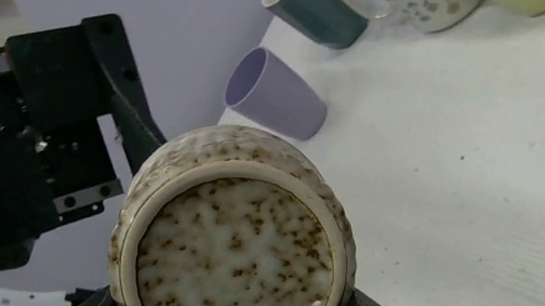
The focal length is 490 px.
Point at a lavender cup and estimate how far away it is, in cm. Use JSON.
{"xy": [265, 89], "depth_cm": 52.6}
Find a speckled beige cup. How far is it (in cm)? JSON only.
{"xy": [231, 254], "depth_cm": 12.0}
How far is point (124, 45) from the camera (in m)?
0.258
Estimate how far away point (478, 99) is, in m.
0.409
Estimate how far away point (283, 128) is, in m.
0.574
